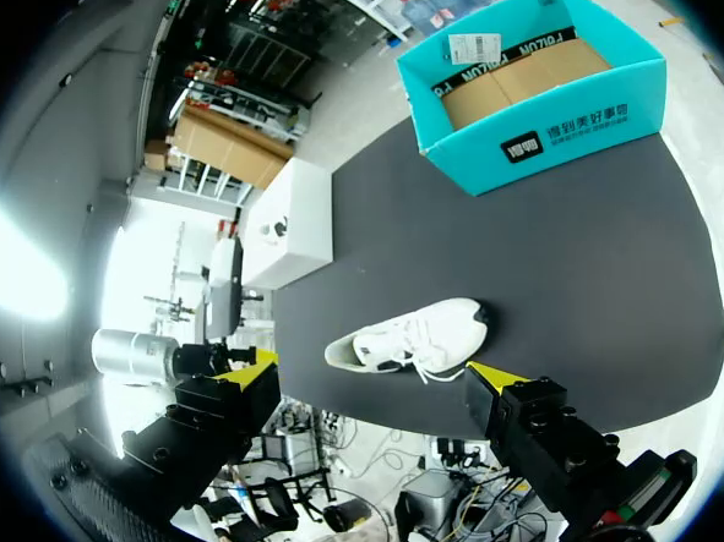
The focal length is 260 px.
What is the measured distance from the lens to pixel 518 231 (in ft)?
1.130

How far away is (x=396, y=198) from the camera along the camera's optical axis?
55.5 cm

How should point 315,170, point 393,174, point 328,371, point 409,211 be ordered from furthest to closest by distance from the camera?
point 315,170 → point 328,371 → point 393,174 → point 409,211

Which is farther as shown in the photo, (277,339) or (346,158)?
(346,158)

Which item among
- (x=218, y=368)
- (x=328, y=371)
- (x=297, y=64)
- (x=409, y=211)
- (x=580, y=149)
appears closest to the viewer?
(x=580, y=149)

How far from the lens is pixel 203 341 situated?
2.399 m

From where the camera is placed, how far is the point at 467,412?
35.5 cm

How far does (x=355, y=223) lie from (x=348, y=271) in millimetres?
122

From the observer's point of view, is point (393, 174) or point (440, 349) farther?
point (393, 174)

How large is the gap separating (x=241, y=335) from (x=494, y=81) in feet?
12.822

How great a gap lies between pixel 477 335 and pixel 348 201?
0.501 meters

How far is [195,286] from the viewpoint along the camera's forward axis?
383.0 centimetres

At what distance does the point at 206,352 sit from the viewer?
1.189ft

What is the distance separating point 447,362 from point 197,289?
460.6 cm

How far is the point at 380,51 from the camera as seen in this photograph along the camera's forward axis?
227.8 centimetres

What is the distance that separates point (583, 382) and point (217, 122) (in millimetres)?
3911

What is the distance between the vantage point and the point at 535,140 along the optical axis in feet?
0.839

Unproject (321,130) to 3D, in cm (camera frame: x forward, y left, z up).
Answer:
(282.6, 50.9, 172.4)

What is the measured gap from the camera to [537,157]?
0.287 m

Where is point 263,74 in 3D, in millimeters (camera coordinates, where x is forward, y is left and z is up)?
(3636, 1918, 3763)

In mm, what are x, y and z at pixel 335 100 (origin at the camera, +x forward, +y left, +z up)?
(2751, 361, 2141)

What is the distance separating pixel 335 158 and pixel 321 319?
214.9 cm

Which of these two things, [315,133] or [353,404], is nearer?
[353,404]
